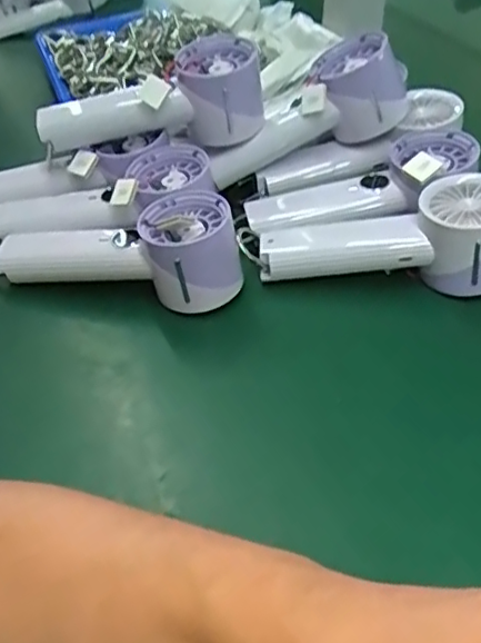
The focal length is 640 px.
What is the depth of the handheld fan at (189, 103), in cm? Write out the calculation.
Edges: (36, 111), (263, 104)
True size ≈ 17.4 cm
Apparent size = √((263 - 36)² + (111 - 104)²) = 227 px
Distance = focal length · true size / apparent size = 640 · 17.4 / 227 = 49.1 cm
